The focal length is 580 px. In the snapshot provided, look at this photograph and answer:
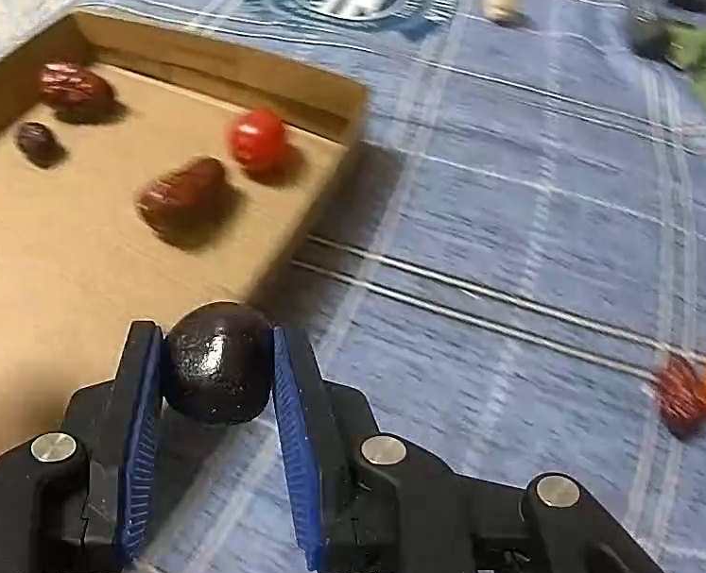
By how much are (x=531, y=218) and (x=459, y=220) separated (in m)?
0.036

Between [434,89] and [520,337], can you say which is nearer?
[520,337]

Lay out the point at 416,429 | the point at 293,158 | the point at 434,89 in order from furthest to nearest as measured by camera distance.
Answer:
1. the point at 434,89
2. the point at 293,158
3. the point at 416,429

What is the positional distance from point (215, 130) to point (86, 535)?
0.824 ft

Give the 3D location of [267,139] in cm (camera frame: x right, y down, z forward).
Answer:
(-3.7, -6.6, 25.3)

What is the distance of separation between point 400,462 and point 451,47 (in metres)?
0.315

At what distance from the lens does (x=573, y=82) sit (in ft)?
1.071

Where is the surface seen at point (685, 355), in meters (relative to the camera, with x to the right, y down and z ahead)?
(0.151, 0.036, 0.230)

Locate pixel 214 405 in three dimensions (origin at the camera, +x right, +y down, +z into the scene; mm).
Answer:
(-26, 24, 111)

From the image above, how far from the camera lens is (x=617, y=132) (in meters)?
0.303

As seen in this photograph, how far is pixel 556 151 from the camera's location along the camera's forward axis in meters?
0.292

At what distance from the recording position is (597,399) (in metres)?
0.219

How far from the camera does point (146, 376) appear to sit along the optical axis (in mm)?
96

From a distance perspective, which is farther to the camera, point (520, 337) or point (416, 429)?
point (520, 337)

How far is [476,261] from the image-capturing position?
0.829ft

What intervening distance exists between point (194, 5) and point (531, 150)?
24.6 centimetres

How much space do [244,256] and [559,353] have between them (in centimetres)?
13.9

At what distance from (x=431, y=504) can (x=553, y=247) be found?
8.14 inches

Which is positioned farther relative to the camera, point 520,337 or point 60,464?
point 520,337

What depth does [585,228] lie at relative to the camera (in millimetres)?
264

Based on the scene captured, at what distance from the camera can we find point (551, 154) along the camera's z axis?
0.953ft

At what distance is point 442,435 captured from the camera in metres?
0.209

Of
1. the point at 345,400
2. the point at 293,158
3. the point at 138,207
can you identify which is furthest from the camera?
the point at 293,158
